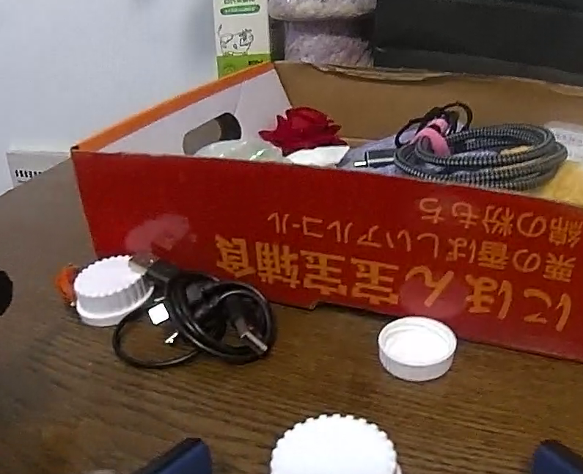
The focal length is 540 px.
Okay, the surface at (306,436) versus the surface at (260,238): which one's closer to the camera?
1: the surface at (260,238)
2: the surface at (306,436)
2: the surface at (306,436)

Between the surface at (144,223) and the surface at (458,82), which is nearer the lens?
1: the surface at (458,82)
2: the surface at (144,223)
2: the surface at (144,223)

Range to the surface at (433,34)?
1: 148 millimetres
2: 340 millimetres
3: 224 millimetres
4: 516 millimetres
4: 516 millimetres

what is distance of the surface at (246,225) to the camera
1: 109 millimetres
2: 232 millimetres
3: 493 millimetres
2: 232 millimetres

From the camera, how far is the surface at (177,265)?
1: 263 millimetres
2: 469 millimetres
1: 263 millimetres

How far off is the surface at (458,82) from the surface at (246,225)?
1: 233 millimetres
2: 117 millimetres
1: 233 millimetres

